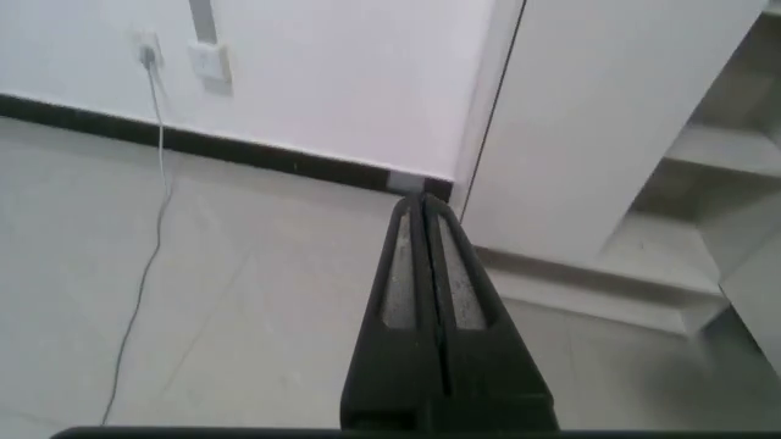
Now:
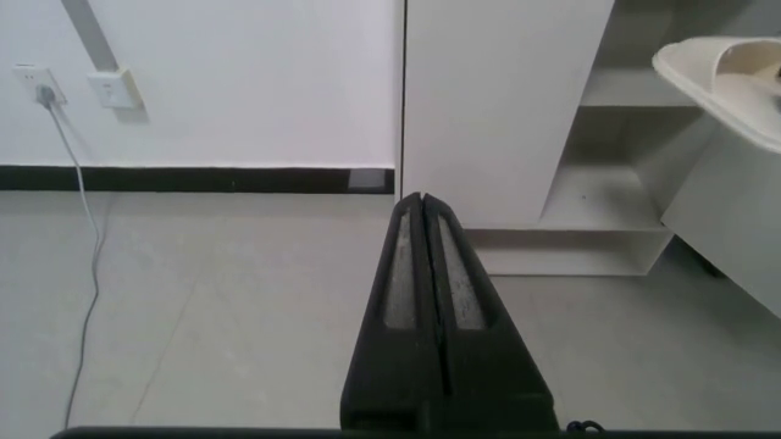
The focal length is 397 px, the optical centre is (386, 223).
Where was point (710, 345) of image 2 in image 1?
[749, 423]
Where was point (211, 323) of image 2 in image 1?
[258, 296]
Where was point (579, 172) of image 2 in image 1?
[641, 221]
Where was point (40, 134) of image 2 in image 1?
[134, 90]
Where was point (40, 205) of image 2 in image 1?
[120, 154]
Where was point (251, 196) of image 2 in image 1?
[311, 182]
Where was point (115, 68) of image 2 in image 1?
[214, 42]
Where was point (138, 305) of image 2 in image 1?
[194, 265]
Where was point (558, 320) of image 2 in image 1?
[592, 362]
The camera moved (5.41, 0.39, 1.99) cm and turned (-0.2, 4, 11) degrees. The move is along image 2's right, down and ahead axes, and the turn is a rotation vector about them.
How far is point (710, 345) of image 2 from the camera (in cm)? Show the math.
Match in image 1: (749, 423)
Lens distortion: too large to triangulate
Estimated depth ≈ 71.4 cm
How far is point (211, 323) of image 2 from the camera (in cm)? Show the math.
Match in image 1: (258, 296)
Lens distortion: small
Corrected for the turn = (258, 296) rotated by (0.2, -4, -11) degrees = (244, 323)
Shift in x = 244 − 211 = 33 px
Pixels from centre = 244 − 386 = -142 px
Depth = (focal length × move right − pixels from centre × move ahead) / shift = (397 × 5.41 − (-142) × 1.99) / 33 = (2147.77 − (-282.58)) / 33 = 2430.35 / 33 = 73.6 cm
